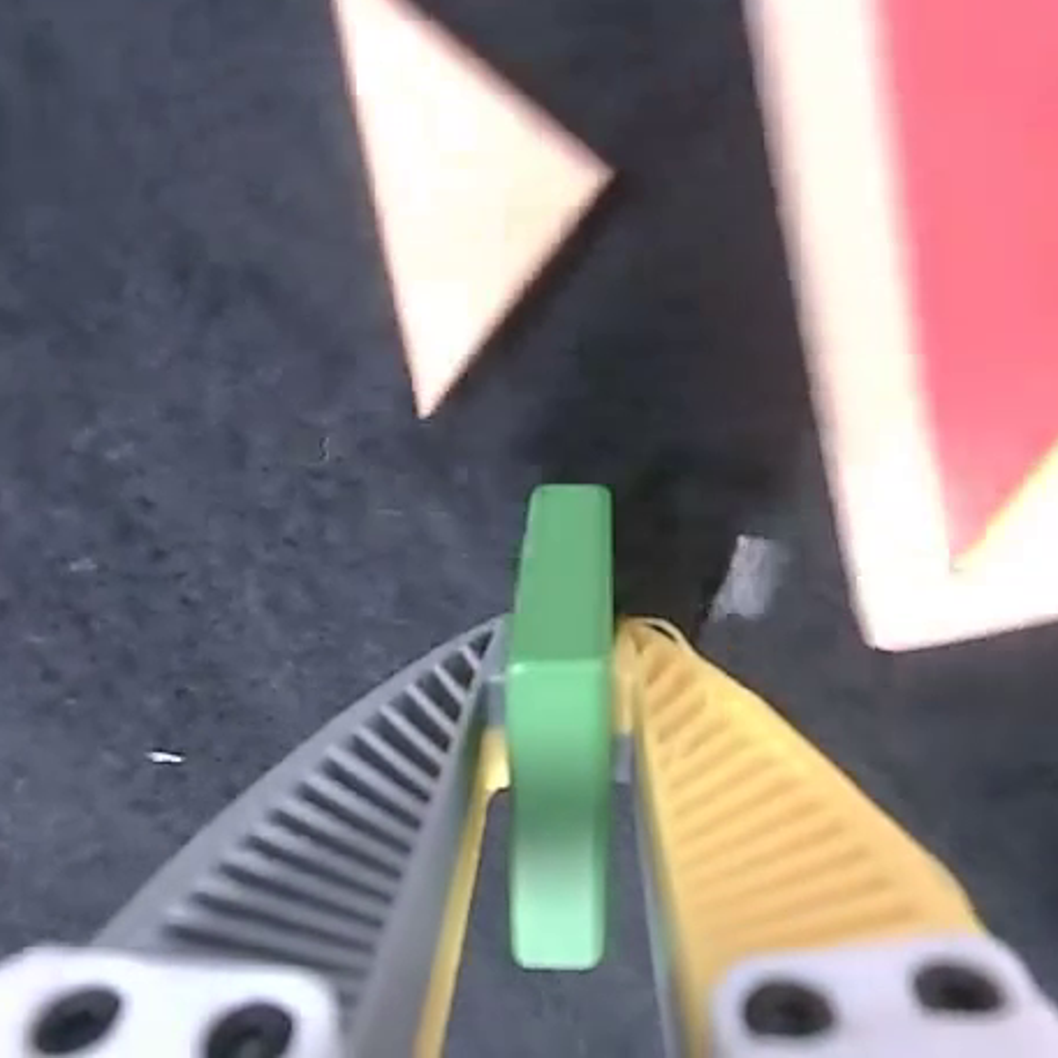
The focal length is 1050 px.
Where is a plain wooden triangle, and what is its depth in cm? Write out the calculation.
Position in the image: (459, 179)
Edge pixels: (368, 185), (579, 141)
Apparent size = sqrt((579 - 368)**2 + (185 - 141)**2) = 216 px
Physical size ~ 2.4 cm
Depth = focal length * physical size / apparent size = 1050 * 2.4 / 216 = 11.7 cm
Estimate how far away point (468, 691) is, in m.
0.11
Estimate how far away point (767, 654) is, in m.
0.15
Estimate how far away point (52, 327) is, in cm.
12.8
